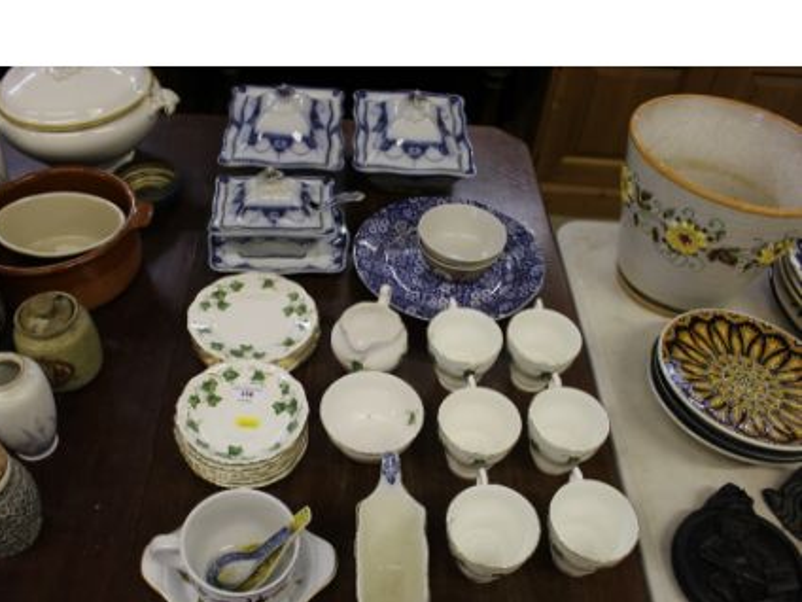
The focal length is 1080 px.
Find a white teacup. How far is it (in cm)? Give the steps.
Position in the image: (226, 536)
Opposite edges: (154, 538), (294, 568)
Apparent span = √((294 - 154)² + (568 - 538)²) = 143 px
Actual span ≈ 15.7 cm
Distance from the camera = focal length · actual span / apparent span = 1080 · 15.7 / 143 = 118.6 cm
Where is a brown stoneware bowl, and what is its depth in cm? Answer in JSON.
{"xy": [61, 273], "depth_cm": 135.4}
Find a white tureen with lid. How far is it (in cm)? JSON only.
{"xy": [76, 110], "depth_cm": 149.5}
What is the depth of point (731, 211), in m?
1.348
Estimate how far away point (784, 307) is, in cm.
150.6
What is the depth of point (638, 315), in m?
1.528
